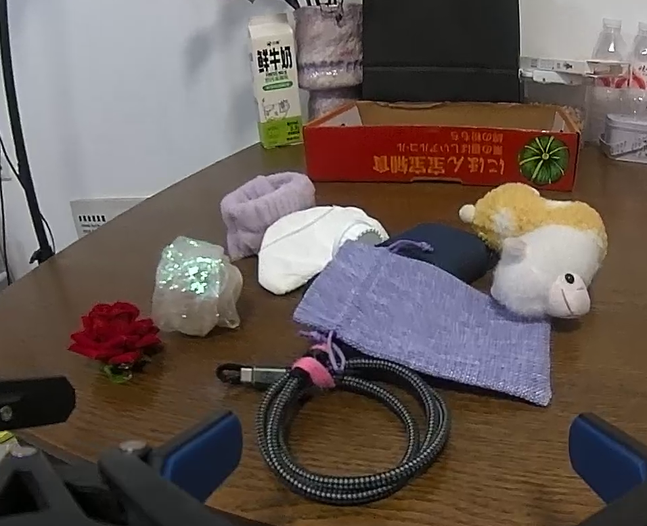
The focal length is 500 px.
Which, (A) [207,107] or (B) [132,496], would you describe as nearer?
(B) [132,496]

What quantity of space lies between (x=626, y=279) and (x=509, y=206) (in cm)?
11.2

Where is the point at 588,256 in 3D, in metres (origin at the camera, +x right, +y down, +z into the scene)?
(0.166, -0.006, 0.286)

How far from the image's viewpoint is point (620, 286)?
0.332m

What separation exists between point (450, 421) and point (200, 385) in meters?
0.146

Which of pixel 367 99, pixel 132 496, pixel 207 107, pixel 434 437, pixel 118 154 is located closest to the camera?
pixel 132 496

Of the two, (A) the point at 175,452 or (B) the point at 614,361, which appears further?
(B) the point at 614,361

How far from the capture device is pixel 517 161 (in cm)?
53.3

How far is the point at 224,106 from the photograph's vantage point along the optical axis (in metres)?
1.056

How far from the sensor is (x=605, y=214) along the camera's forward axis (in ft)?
1.508

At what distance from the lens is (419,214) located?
49.6 cm

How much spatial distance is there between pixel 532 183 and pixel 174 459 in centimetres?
53.3

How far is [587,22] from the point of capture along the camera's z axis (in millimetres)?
698

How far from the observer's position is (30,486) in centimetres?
7.4

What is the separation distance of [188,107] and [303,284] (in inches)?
33.84

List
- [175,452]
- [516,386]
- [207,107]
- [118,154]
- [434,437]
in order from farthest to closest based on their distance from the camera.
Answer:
[118,154] → [207,107] → [516,386] → [434,437] → [175,452]

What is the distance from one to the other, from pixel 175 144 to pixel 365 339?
102.0cm

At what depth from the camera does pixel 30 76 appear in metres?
1.268

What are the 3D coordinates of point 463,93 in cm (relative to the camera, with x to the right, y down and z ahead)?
(21.2, -26.9, 73.8)

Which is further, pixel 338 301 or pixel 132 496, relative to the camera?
pixel 338 301

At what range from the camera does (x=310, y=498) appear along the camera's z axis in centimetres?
19.7

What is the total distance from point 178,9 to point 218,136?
317 mm

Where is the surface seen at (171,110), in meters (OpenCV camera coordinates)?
(-0.367, -0.360, 1.117)
